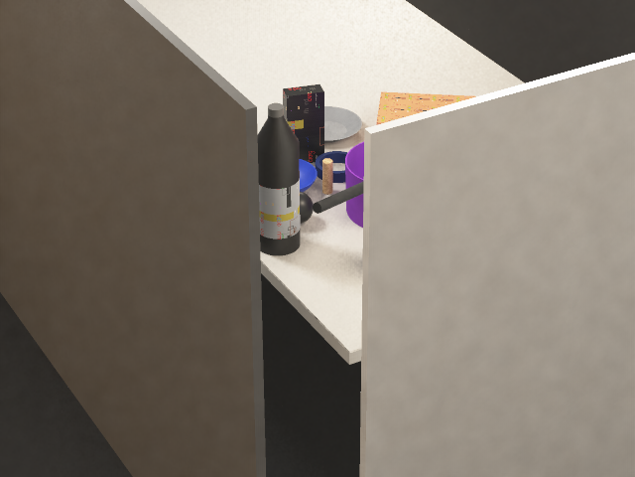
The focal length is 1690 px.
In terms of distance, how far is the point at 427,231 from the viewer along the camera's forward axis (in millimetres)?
2924

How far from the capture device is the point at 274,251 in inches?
131.85

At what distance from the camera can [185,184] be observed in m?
3.019

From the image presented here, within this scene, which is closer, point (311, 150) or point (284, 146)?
point (284, 146)

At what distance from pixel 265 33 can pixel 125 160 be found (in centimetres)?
102.6

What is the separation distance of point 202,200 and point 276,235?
1.273 feet

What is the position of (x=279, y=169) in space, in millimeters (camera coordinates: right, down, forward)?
(-73, -132, 3247)

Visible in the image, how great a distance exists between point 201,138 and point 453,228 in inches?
18.34

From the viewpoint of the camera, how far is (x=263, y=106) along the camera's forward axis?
3.876m

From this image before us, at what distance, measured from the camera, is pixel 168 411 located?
3457mm

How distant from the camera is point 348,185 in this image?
3.431 meters

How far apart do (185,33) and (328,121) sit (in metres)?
0.583

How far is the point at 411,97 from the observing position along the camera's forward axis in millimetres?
3743

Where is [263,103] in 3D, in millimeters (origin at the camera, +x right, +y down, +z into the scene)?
(-124, -309, 3888)

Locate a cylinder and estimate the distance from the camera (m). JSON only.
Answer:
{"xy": [327, 176], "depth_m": 3.525}

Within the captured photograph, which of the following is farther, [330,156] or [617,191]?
[330,156]

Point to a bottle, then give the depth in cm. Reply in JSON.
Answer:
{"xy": [278, 185], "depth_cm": 326.5}

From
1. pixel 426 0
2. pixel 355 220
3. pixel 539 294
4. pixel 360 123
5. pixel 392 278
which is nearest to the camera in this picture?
pixel 392 278

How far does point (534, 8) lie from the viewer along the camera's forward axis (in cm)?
385.2
